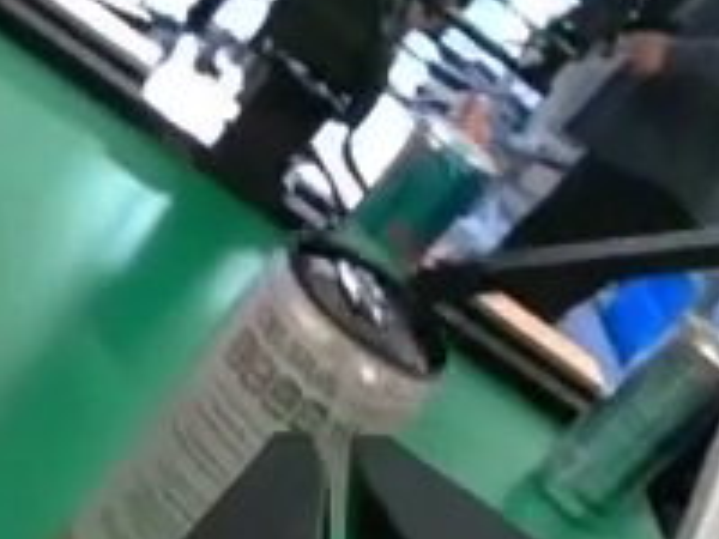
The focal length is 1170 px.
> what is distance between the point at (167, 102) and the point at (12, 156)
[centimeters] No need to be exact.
They're about 19 centimetres apart.
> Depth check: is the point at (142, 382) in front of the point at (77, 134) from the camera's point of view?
yes
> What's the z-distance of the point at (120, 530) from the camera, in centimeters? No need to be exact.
33 centimetres, roughly.
